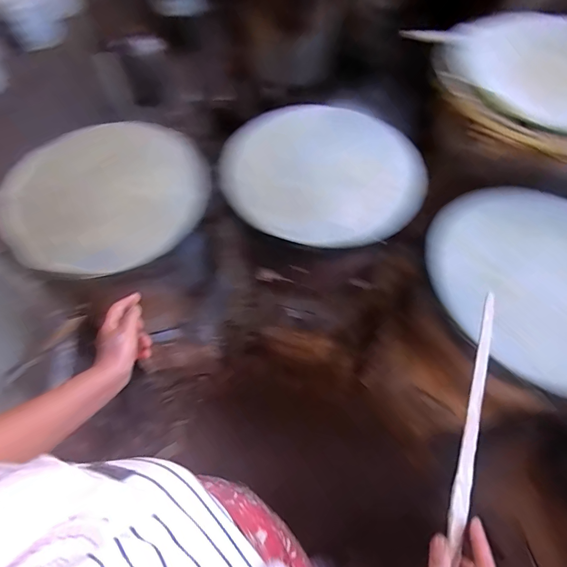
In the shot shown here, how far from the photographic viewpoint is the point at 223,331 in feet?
4.234

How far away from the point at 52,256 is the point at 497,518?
3.706 ft

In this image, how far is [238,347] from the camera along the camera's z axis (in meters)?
1.320

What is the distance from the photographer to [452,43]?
770 mm

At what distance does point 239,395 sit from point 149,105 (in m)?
1.736

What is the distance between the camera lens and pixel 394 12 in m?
1.472

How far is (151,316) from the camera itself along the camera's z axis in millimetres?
815

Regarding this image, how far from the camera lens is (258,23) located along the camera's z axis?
1.375 meters

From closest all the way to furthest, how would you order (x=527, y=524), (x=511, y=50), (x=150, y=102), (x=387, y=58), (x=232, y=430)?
(x=527, y=524) < (x=511, y=50) < (x=232, y=430) < (x=387, y=58) < (x=150, y=102)

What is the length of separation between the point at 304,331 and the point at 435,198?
0.519 meters

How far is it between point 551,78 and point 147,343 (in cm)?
95.6

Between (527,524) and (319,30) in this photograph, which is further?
(319,30)

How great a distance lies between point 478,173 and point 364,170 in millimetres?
379

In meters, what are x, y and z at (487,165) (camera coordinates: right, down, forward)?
(0.497, -0.286, 0.881)

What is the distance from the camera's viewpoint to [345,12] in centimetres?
140.1

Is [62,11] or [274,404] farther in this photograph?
[62,11]

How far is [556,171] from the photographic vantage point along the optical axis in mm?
838

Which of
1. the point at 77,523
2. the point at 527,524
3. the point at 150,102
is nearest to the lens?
the point at 77,523

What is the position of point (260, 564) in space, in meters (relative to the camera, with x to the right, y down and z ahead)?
(-0.018, 0.218, 0.281)

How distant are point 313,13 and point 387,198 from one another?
3.488 feet

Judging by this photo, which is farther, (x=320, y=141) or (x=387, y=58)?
(x=387, y=58)

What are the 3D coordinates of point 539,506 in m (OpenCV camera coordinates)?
(0.464, 0.405, 0.658)

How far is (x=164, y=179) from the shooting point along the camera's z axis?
0.701m
